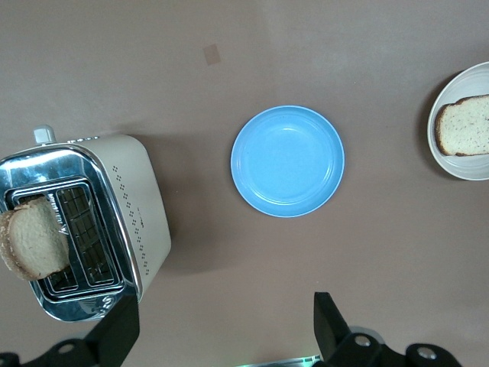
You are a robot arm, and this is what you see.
Query: Which way should the wrist camera pan, right or left, to bring the toaster to the middle of the image?
Result: left
Query: With the camera held level facing south, which way from centre lies the toaster, east or west?
Result: east
